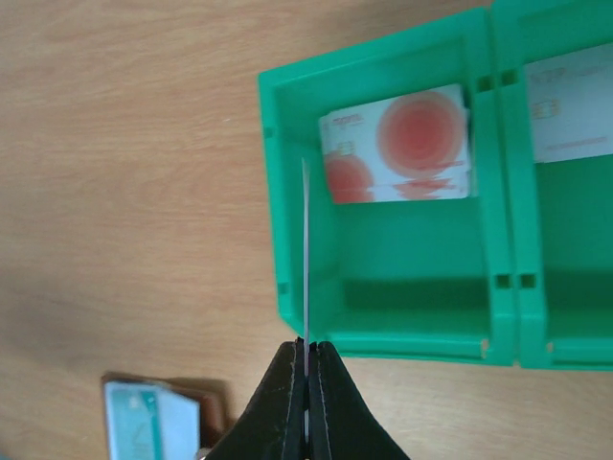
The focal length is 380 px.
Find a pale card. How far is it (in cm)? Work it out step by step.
Location: (570, 110)
Opposite edges: (568, 53), (579, 158)
Span in pixels = sqrt((579 - 568)^2 + (158 - 53)^2) = 106 px
Actual span ≈ 5.6 cm
Depth = focal length * actual span / span in pixels = 380 * 5.6 / 106 = 20.1 cm
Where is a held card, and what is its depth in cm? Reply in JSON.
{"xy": [305, 249], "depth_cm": 22.3}
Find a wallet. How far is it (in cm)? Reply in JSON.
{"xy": [158, 422], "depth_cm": 35.2}
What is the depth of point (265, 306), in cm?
30.9
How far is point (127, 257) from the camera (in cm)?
37.4
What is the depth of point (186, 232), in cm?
34.2
